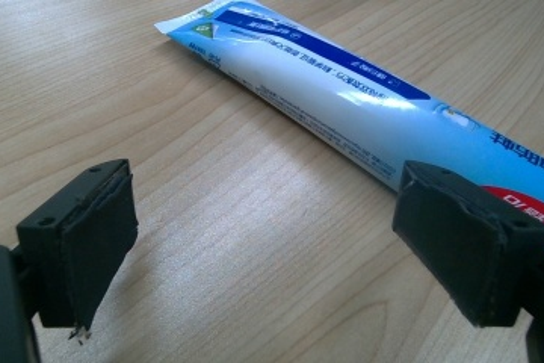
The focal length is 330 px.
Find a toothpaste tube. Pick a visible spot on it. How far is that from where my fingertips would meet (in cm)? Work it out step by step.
Where the fingertips would meet: pixel (259, 167), depth ≈ 10.8 cm
Toothpaste tube: pixel (386, 124), depth ≈ 12.2 cm
Forward = object depth - fingertip depth = 12.2 - 10.8 = 1.4 cm
Right of the fingertips ≈ 4.8 cm
Down from the fingertips ≈ -1.6 cm
Total distance = √(forward² + right² + down²) = √(1.4² + 4.8² + (-1.6)²) = 5.2 cm
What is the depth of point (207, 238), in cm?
12.2
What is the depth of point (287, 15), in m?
0.195
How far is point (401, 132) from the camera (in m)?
0.120
